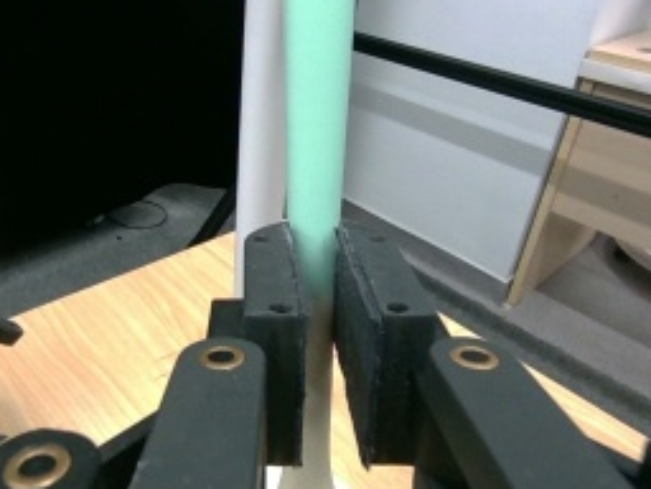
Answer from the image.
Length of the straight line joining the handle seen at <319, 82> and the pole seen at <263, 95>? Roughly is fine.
0.10 metres

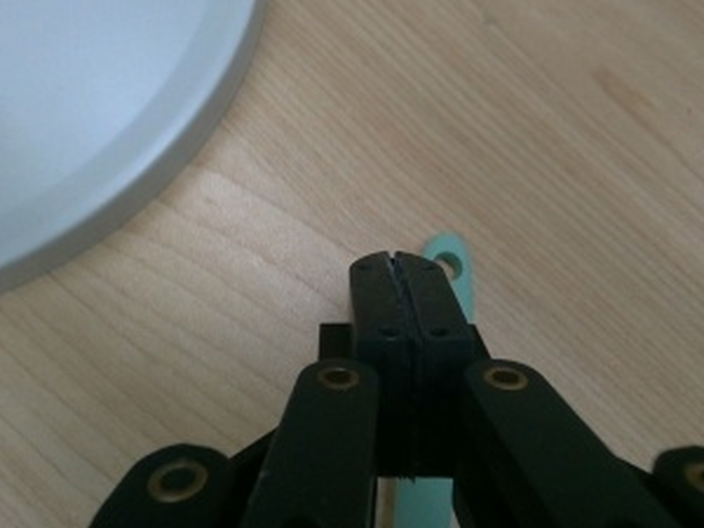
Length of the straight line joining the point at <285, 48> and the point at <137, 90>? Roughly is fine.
0.04 metres

